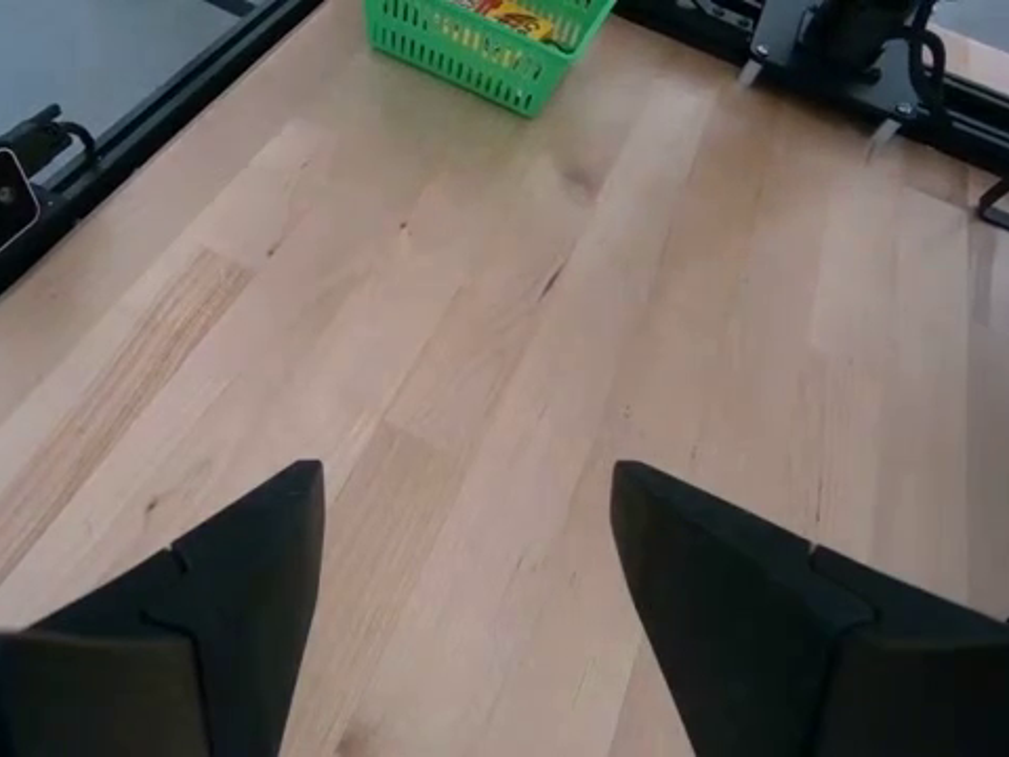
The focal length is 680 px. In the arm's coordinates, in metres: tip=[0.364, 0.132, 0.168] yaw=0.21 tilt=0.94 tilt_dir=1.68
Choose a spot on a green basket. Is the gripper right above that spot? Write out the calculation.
Green basket: pixel (455, 43)
Where the gripper would land: (372, 675)
Gap right in the picture ≈ 0.035 m
Gap up in the picture ≈ 0.365 m
Picture right, in the arm's axes = (cos(yaw), sin(yaw)) = (cos(0.21), sin(0.21)) = (0.978, 0.208)
Picture up, in the arm's axes = (-sin(yaw), cos(yaw)) = (-0.208, 0.978)
Move = gap right · picture right + gap up · picture up = 0.035 · (0.978, 0.208) + 0.365 · (-0.208, 0.978) = (-0.042, 0.364) m
Target = tip + move = (0.364, 0.132) + (-0.042, 0.364) = (0.322, 0.496) m
Distance to move = √((-0.042)² + 0.364²) = 0.366 m
Lined up (within 0.02 m)? 0.366 ≥ 0.02, so no
